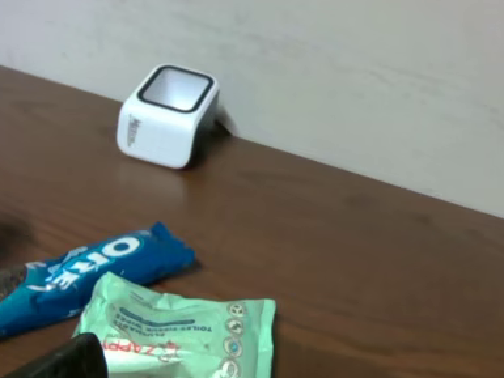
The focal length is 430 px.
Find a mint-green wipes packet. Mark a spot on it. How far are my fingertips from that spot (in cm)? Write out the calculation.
Where the fingertips would meet: pixel (312, 368), depth ≈ 9.5 cm
Mint-green wipes packet: pixel (193, 344), depth ≈ 25.8 cm
Ahead = object depth - fingertip depth = 25.8 - 9.5 = 16.3 cm
Right of the fingertips ≈ -7.3 cm
Down from the fingertips ≈ 4.5 cm
Total distance = √(ahead² + right² + down²) = √(16.3² + (-7.3)² + 4.5²) = 18.4 cm
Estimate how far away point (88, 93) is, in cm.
62.8
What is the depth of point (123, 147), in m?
0.488
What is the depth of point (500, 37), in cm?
50.8
